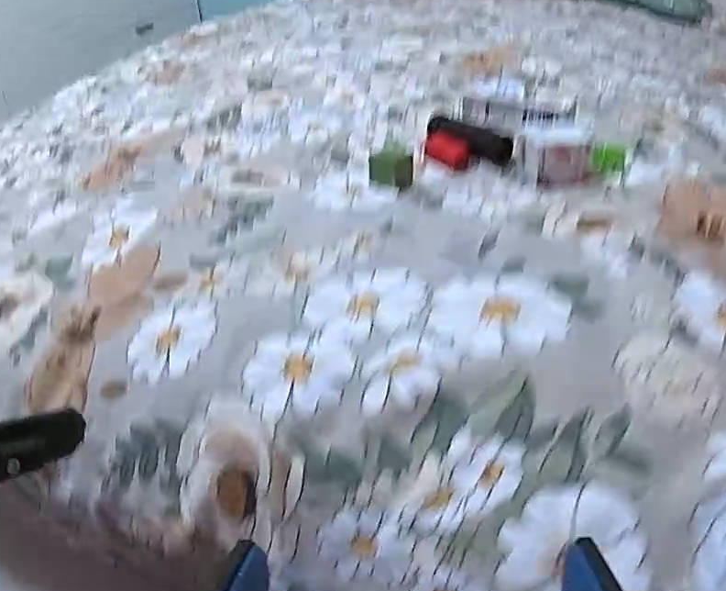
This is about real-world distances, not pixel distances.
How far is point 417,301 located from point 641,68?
0.790 meters

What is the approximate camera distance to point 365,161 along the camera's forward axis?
533 millimetres

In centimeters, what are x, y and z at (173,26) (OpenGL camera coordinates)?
(-94.2, 137.7, -247.4)

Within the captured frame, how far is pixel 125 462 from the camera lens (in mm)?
310

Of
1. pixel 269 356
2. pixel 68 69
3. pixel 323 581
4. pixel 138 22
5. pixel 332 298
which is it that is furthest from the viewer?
pixel 138 22

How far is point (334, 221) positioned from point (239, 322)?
136 mm

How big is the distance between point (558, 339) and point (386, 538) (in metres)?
0.140

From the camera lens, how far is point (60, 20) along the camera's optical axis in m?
1.892

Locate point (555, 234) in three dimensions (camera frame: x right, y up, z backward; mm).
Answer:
(137, 48, -393)

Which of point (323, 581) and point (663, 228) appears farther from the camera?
point (663, 228)

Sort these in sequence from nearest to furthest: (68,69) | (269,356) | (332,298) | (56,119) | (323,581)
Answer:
(323,581) < (269,356) < (332,298) < (56,119) < (68,69)

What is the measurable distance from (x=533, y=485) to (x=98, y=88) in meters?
1.157

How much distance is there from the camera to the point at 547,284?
13.26 inches

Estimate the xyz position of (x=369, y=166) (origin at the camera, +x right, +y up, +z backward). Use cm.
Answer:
(0.5, 11.5, -49.4)

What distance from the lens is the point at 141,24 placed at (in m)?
2.295

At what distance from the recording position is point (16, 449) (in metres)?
0.150

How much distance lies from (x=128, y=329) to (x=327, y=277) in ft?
0.456

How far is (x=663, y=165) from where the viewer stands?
1.669 ft

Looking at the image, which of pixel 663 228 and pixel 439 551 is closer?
pixel 439 551

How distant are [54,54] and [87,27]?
0.201 meters

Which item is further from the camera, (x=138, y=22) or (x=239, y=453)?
(x=138, y=22)

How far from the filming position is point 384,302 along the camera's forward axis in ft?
1.120

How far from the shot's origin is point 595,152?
0.508 meters
